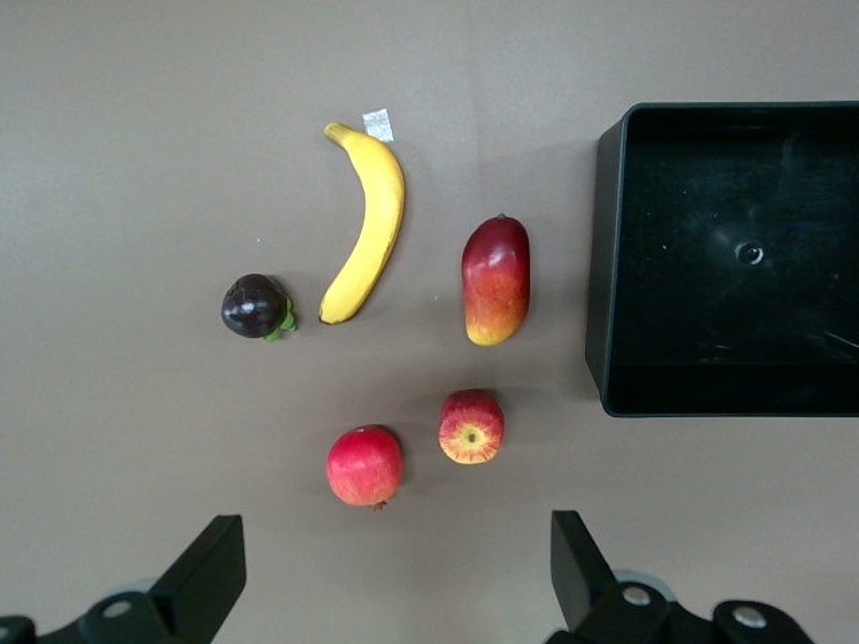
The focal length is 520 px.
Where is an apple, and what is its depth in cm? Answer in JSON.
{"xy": [473, 416], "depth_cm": 49.2}
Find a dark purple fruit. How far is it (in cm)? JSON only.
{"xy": [255, 309], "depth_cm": 48.8}
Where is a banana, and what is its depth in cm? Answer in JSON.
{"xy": [377, 168], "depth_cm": 46.8}
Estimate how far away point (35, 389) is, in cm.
58.5
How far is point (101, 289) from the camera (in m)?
0.548
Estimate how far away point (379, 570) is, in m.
0.614
